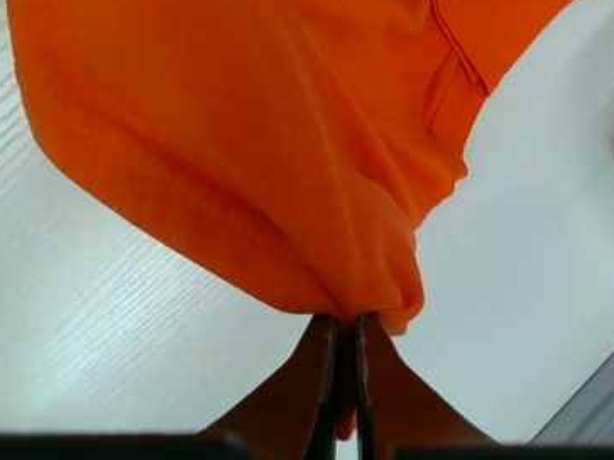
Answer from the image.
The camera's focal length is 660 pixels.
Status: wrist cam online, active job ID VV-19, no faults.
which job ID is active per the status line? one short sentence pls The active job ID is VV-19.
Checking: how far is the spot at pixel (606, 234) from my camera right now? 42.4cm.
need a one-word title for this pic Fabric
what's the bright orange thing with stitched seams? cloth garment
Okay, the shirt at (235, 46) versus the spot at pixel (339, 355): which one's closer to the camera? The spot at pixel (339, 355).
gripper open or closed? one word Closed
